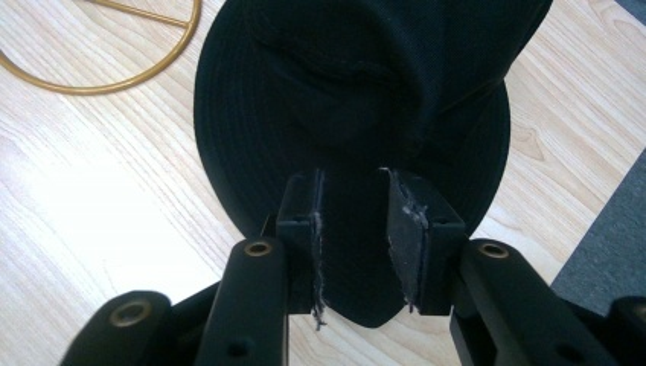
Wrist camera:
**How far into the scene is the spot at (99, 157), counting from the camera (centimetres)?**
23.3 centimetres.

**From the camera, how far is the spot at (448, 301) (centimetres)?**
7.9 centimetres.

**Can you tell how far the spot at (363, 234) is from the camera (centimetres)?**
22.8 centimetres.

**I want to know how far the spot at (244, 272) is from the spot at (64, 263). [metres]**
0.220 metres.

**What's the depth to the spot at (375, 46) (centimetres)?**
12.4 centimetres.

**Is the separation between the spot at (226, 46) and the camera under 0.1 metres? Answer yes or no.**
No.

